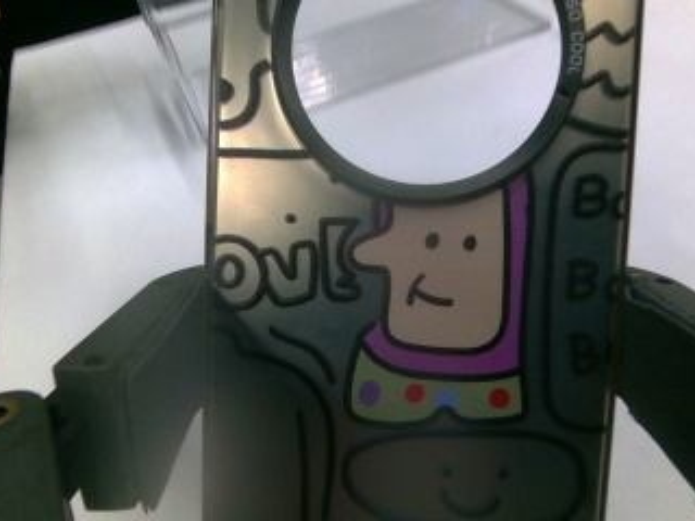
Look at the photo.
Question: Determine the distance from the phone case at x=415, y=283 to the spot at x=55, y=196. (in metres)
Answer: Straight line: 0.264 m.

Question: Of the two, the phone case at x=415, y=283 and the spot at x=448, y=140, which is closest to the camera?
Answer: That would be the phone case at x=415, y=283.

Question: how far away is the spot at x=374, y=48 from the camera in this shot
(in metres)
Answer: 0.328 m.

